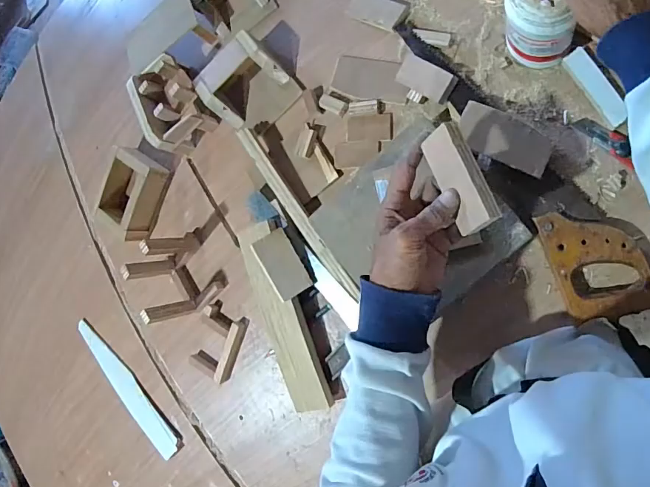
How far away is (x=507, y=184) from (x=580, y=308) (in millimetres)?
161

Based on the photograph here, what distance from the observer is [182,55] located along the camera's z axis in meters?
0.662

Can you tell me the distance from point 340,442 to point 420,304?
14.3 centimetres

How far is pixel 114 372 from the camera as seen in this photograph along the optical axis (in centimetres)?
75.1

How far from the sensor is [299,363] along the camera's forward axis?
569 mm

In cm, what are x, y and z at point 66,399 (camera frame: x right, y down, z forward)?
(-57.1, 30.0, 81.7)

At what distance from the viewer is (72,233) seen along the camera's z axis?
81.4 cm

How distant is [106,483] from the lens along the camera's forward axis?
0.785m

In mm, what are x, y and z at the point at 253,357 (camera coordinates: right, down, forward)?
(-105, 157, 629)

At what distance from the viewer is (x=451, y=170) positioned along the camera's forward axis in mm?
377

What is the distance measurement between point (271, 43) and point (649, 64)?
20.31 inches

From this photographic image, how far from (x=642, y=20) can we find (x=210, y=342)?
66.1cm

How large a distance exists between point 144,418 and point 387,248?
0.585m

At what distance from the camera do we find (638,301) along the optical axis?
407mm

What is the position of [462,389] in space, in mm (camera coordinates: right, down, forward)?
(128, 139, 402)

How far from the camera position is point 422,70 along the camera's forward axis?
1.669 feet

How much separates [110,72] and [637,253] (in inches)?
36.12

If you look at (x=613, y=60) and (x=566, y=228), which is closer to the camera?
(x=613, y=60)

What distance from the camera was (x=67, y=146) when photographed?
85.1 centimetres
